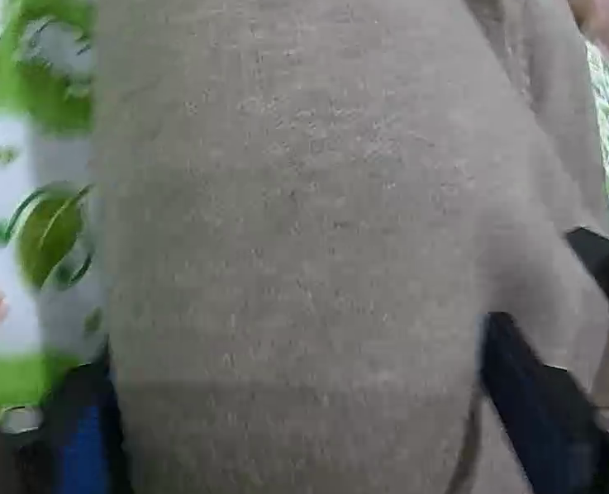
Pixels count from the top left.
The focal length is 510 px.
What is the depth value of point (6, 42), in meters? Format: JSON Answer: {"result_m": 0.098}
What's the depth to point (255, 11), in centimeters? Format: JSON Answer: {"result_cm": 8.5}
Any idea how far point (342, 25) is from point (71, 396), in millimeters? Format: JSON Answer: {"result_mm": 84}
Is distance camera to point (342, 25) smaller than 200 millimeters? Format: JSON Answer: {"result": true}
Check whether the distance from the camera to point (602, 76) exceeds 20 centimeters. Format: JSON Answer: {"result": true}
